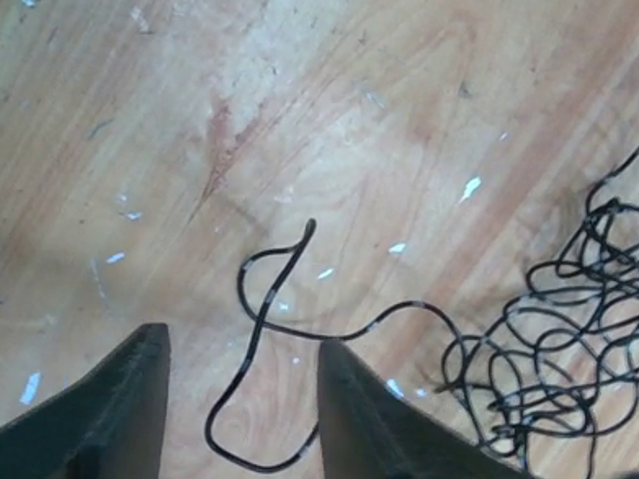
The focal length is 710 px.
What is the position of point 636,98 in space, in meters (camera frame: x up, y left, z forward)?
(0.040, -0.089, 0.211)

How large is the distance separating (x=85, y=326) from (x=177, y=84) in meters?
0.06

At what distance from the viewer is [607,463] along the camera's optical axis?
24.6cm

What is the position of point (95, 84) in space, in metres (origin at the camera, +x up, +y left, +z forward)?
(0.034, 0.050, 0.152)

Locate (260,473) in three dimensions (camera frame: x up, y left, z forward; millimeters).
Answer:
(-65, 17, 194)

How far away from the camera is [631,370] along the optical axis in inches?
9.39

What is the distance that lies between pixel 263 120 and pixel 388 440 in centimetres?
9.8

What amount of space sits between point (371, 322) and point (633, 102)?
9.8cm

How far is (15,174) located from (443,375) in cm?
13.1

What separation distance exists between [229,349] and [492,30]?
0.11 m

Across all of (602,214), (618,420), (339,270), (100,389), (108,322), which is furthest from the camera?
(618,420)

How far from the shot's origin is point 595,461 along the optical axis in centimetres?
24.4

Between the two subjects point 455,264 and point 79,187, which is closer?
point 79,187

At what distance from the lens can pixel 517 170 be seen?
20.1 centimetres

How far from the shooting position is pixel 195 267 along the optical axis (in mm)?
172

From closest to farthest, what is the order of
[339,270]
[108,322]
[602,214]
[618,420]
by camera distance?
[108,322], [339,270], [602,214], [618,420]

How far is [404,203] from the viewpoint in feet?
0.62

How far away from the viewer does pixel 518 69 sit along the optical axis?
0.634ft

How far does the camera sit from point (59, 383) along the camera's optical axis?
0.17 meters

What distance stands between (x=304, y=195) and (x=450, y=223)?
44mm

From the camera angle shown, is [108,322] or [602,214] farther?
[602,214]

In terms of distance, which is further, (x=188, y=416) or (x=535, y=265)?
(x=535, y=265)

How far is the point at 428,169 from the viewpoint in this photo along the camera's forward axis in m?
0.19
